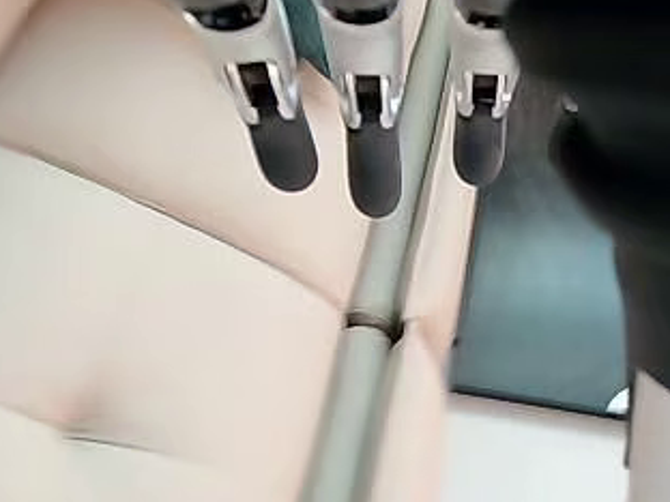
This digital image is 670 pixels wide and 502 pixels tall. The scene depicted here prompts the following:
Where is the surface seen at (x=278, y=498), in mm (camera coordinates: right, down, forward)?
(-47, 205, 538)

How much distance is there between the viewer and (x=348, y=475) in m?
0.568

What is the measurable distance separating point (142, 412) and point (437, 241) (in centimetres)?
36.1

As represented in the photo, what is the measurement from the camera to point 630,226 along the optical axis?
7.6 cm

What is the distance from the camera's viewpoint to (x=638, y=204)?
74mm

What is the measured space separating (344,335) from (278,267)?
99 mm

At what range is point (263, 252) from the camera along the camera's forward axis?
2.047ft

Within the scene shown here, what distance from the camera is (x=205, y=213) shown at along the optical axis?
2.012ft

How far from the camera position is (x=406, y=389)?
629 mm

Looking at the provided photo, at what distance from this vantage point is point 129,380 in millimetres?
509

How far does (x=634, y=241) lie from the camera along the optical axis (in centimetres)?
8.0

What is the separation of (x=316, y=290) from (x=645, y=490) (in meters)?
0.532

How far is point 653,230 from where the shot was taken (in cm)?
7.4

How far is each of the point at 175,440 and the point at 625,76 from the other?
487mm

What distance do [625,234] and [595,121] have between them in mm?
16

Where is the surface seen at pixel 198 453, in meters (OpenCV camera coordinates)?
(-0.101, 0.153, 0.504)

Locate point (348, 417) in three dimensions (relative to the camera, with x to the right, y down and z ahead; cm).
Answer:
(1.2, 15.5, 60.6)
